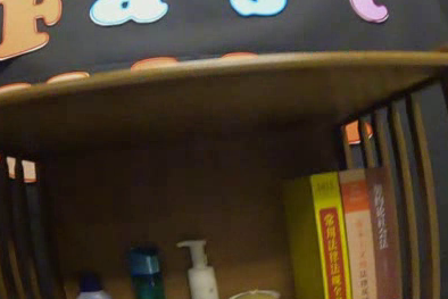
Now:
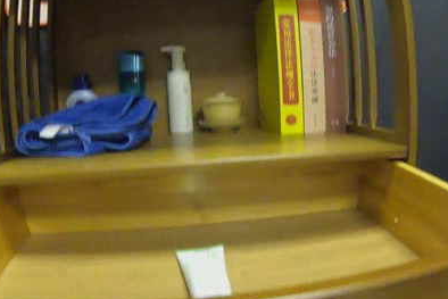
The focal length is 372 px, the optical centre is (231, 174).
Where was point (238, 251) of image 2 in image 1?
out of view
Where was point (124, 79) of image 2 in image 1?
[138, 281]
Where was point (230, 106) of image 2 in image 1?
out of view
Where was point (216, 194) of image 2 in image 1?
out of view
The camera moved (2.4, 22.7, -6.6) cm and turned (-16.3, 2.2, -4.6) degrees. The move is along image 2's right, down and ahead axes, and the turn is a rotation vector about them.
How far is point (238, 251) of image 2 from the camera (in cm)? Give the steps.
Same point in image 1: out of view, so can't triangulate
Depth by eye ≈ 44.8 cm
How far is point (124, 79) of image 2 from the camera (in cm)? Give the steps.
Same point in image 1: (138, 281)
Lens distortion: too large to triangulate
Depth by eye ≈ 69.8 cm
